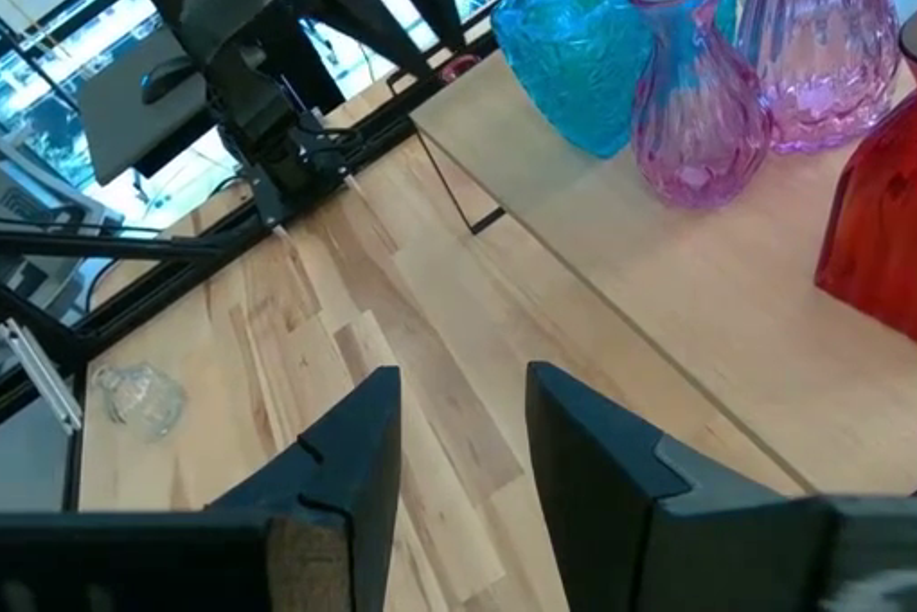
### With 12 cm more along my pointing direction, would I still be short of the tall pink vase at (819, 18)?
Yes.

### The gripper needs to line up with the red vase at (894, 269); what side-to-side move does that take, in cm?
right by 15.7

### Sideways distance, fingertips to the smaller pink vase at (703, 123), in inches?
right by 4.6

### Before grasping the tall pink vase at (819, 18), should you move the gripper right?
Yes.

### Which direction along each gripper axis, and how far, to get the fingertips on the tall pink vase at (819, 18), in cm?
right by 16.2, up by 7.7 and forward by 17.3

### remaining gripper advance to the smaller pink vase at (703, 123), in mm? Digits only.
166

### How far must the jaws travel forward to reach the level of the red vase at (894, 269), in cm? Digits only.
9.4

